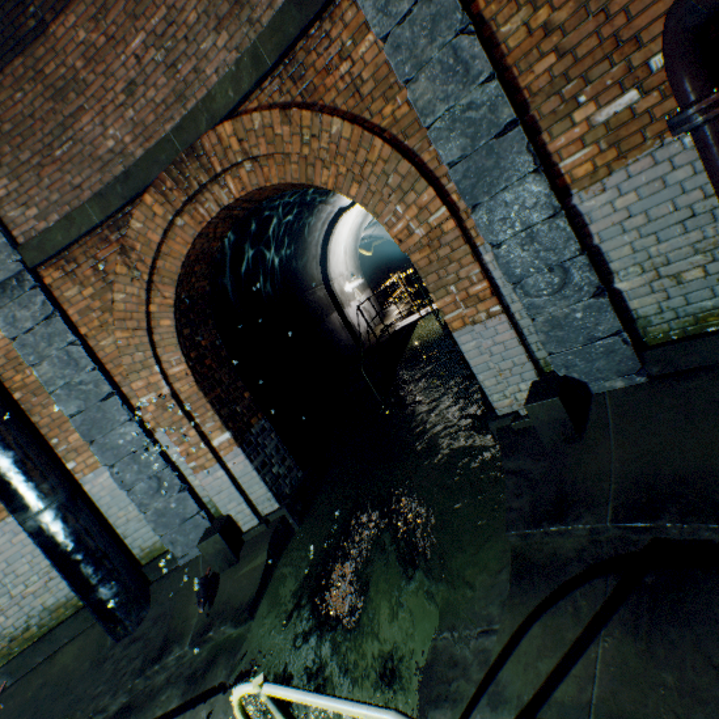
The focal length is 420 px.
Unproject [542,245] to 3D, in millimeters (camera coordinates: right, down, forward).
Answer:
(1549, -962, 3525)

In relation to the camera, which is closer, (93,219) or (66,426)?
(93,219)

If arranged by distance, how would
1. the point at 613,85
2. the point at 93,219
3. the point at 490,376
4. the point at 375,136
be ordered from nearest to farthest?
the point at 613,85
the point at 375,136
the point at 490,376
the point at 93,219

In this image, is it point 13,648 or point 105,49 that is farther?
point 13,648

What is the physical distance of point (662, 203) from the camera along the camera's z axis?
3.09 meters

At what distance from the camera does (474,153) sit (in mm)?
3488

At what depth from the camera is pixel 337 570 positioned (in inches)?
189

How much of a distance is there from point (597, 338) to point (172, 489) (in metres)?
5.28

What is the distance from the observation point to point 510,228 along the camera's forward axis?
3605mm

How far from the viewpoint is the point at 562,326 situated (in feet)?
12.3

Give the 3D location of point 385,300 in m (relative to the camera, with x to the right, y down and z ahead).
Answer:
(2.03, -4.54, 32.20)

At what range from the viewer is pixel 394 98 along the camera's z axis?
380 centimetres

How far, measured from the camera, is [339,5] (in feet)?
12.1

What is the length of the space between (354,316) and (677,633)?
1253 cm

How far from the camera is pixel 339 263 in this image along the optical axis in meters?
14.6

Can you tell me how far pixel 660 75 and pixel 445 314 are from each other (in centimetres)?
248

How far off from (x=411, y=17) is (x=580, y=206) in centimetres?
201

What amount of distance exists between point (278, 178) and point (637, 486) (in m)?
4.41

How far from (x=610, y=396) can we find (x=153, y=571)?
236 inches

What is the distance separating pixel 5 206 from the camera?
16.9 ft

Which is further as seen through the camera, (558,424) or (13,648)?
(13,648)

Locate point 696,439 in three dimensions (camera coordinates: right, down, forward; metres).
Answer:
(2.47, 0.58, 3.06)

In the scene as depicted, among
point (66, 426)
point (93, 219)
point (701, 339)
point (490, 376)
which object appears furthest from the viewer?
point (66, 426)
